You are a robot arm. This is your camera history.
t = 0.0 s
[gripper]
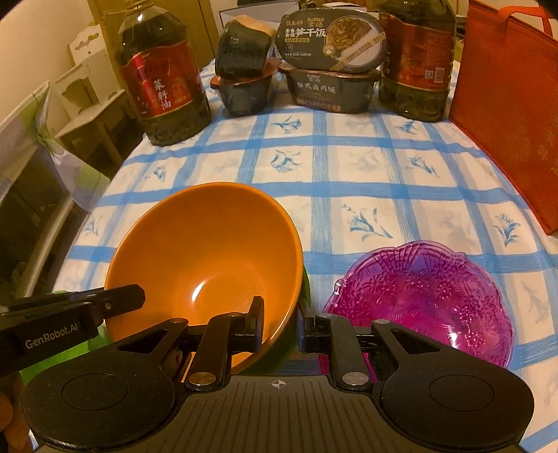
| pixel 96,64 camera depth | 95.5 centimetres |
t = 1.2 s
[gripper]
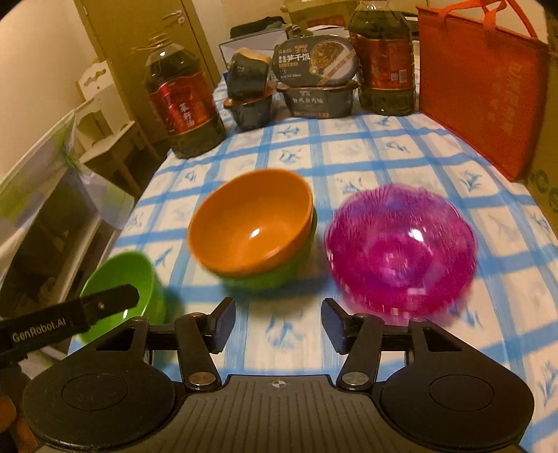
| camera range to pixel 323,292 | 30.8 centimetres |
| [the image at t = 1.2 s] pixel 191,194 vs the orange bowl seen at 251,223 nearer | the orange bowl seen at 251,223 |
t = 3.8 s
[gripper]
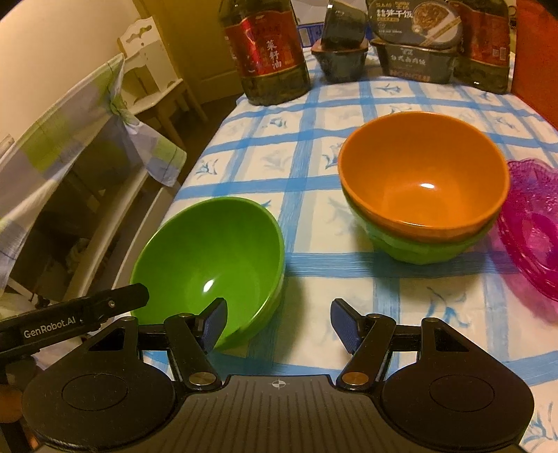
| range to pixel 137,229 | 76.6 centimetres |
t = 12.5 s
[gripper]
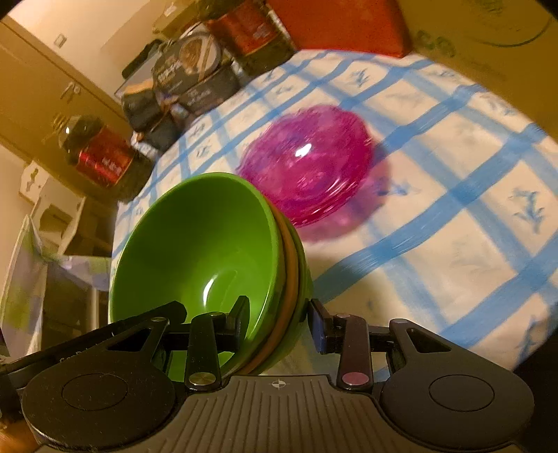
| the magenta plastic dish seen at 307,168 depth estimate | 34.3 centimetres |
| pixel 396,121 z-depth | 30.8 centimetres |
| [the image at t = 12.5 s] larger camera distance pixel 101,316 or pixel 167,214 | pixel 101,316 |
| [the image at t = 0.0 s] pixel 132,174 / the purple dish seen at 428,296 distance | 52.9 centimetres |
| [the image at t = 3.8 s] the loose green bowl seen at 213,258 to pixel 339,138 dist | 26.4 centimetres |
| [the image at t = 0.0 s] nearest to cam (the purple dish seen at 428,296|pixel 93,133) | the purple dish seen at 428,296 |
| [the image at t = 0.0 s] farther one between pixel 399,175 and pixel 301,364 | pixel 399,175 |
